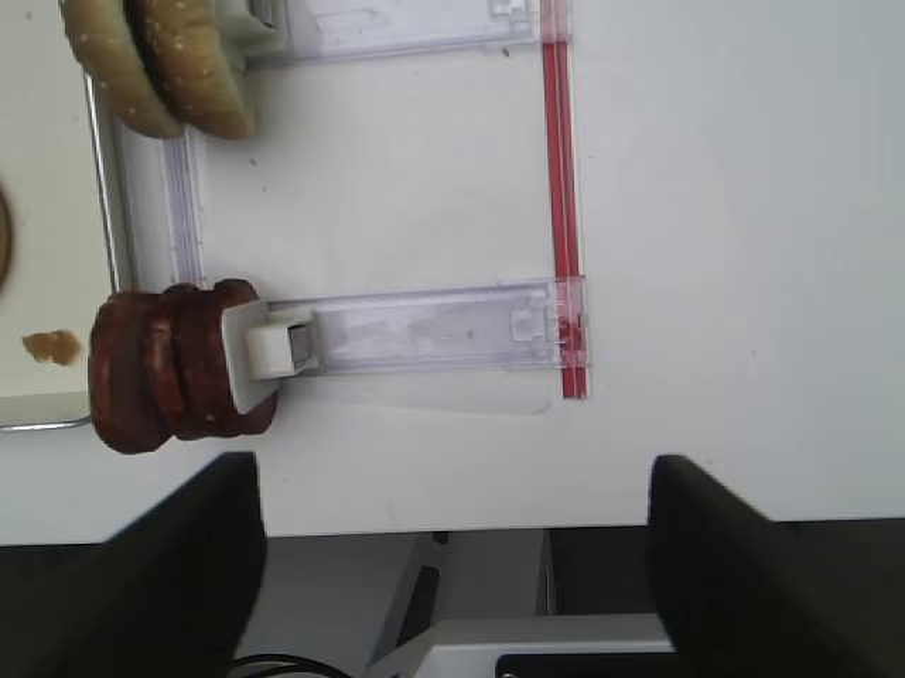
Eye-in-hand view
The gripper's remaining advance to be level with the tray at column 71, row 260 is 7.7 in.
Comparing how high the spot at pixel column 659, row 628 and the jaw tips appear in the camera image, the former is lower.
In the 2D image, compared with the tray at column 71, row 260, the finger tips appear lower.
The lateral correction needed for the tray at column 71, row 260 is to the left.
